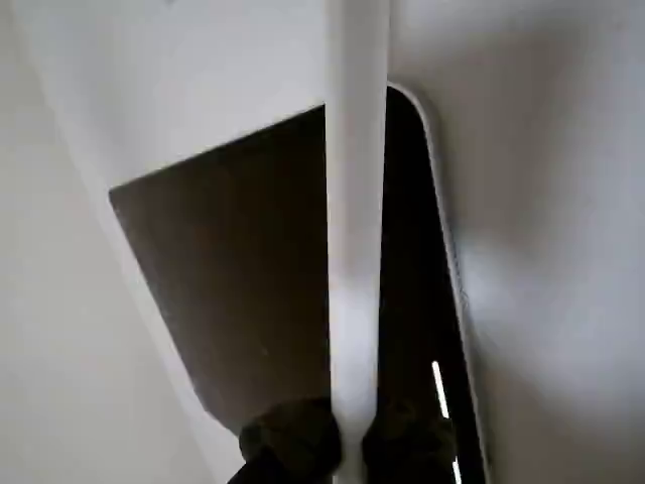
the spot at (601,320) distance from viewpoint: 6.4 centimetres
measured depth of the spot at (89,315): 38.1 centimetres
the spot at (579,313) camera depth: 6.6 centimetres
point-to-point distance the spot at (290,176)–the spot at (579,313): 7.7 centimetres
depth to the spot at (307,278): 12.3 centimetres
